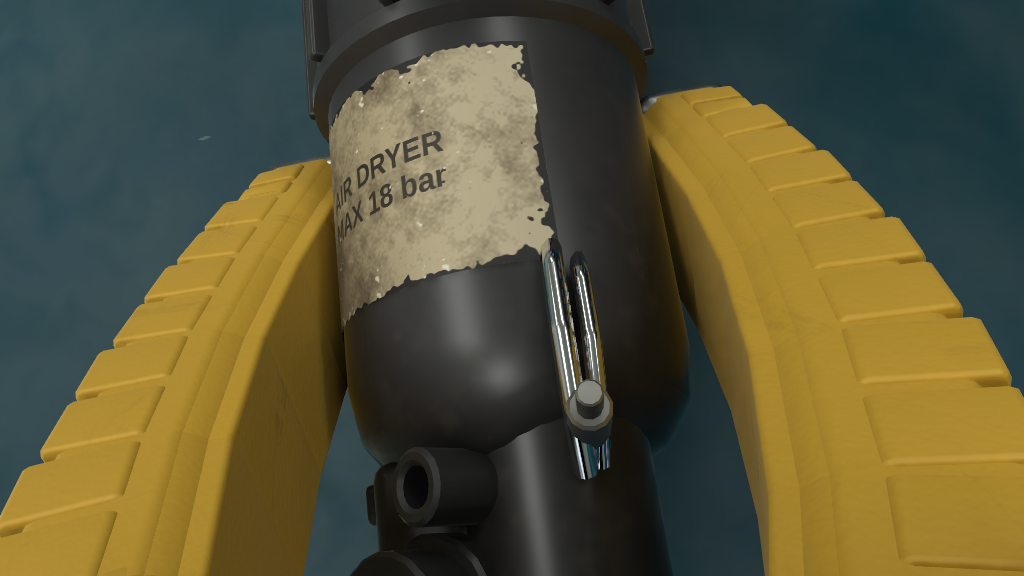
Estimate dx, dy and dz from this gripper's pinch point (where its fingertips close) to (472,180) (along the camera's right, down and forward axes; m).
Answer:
(-0.004, 0.002, -0.047)

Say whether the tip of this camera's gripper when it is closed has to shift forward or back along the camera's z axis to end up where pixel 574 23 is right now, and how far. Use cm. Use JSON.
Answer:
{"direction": "back", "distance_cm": 3.3}

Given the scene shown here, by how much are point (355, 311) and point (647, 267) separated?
0.043 m

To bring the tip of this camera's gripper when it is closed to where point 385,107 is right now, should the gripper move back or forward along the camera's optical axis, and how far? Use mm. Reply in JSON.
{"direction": "back", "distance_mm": 38}

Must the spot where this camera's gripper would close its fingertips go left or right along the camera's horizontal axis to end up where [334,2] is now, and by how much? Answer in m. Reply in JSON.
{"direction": "left", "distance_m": 0.028}

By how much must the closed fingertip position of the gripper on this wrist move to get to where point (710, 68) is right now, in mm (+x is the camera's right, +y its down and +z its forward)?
(66, -55, 117)

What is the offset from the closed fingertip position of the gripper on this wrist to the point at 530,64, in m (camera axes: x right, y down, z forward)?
(0.004, -0.016, -0.040)

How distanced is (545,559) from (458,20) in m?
0.078

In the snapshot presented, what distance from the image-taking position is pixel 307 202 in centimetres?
14.8

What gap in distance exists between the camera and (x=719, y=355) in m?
0.123

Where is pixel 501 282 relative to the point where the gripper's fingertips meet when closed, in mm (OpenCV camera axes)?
(0, 16, -52)

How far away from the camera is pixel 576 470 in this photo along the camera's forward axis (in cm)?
11.0

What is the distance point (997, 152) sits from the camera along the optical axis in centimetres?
26.4

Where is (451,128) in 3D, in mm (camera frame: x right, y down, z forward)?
(-9, -23, 124)

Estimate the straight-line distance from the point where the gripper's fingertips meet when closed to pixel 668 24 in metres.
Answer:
0.153

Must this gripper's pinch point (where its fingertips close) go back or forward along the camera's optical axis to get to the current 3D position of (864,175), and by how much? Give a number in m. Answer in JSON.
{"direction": "forward", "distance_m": 0.100}

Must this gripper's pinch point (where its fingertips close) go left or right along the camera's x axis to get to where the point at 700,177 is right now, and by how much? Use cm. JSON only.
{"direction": "right", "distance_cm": 2.9}

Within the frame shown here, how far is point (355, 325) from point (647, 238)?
0.045 meters

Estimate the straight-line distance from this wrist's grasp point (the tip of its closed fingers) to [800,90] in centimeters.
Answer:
15.2

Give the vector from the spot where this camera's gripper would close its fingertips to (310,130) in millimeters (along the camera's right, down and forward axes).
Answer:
(-68, -37, 131)
